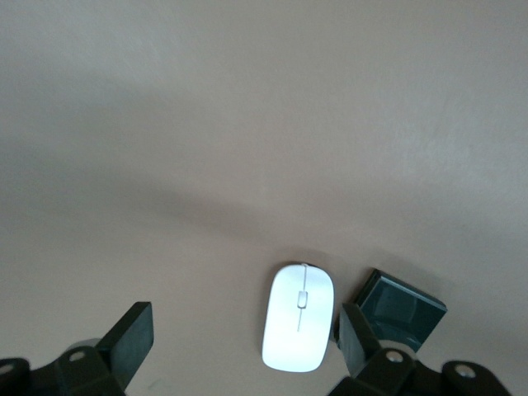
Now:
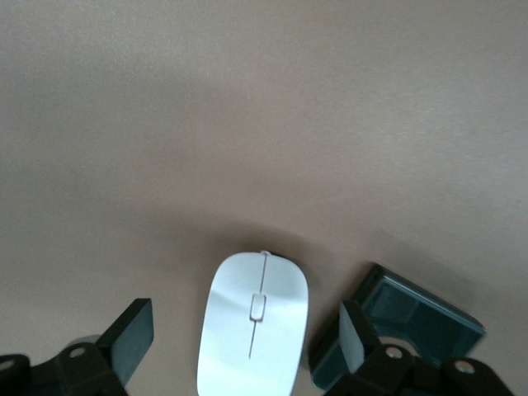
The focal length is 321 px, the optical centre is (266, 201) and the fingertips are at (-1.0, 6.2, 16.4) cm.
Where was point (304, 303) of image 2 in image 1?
[331, 296]
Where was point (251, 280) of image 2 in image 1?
[297, 283]
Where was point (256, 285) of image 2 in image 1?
[301, 285]
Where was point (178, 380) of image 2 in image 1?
[246, 351]
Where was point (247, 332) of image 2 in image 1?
[296, 315]
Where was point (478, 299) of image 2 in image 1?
[443, 289]
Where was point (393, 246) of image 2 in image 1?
[386, 257]
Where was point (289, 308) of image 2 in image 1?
[322, 299]
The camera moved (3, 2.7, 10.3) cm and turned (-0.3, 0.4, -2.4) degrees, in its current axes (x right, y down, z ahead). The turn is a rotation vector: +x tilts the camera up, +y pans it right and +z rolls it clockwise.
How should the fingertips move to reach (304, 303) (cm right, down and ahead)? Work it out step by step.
In image 1: (331, 296)
Lens distortion: small
With the camera's turn undone = (331, 296) rotated by (0.3, -0.4, 2.4) degrees = (325, 297)
Disparity in x = 325 - 304 = 21 px
Pixels from centre = 325 - 266 = 59 px
Depth = (focal length * move right - pixels from centre * move ahead) / disparity = (321 * 3 - 59 * 10.3) / 21 = (963 - 607.7) / 21 = 355.3 / 21 = 16.9 cm
Right of the camera = (x - centre x) * depth / focal length = (304 - 266) * 16.9 / 321 = 2.0 cm
Down from the camera = (y - centre y) * depth / focal length = (303 - 201) * 16.9 / 321 = 5.4 cm
From the fingertips = (right, down, depth) - fingertips = (2.0, 5.4, 16.9) - (-1.0, 6.2, 16.4) = (3.0, -0.8, 0.5) cm
Between the fingers? maybe
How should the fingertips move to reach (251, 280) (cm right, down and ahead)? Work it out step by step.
In image 1: (297, 283)
Lens distortion: small
With the camera's turn undone = (297, 283) rotated by (0.3, -0.4, 2.4) degrees = (291, 282)
Disparity in x = 291 - 251 = 40 px
Pixels from centre = 291 - 266 = 25 px
Depth = (focal length * move right - pixels from centre * move ahead) / disparity = (321 * 3 - 25 * 10.3) / 40 = (963 - 257.5) / 40 = 705.5 / 40 = 17.6 cm
Right of the camera = (x - centre x) * depth / focal length = (251 - 266) * 17.6 / 321 = -0.8 cm
Down from the camera = (y - centre y) * depth / focal length = (280 - 201) * 17.6 / 321 = 4.3 cm
From the fingertips = (right, down, depth) - fingertips = (-0.8, 4.3, 17.6) - (-1.0, 6.2, 16.4) = (0.2, -1.9, 1.2) cm
Between the fingers? maybe
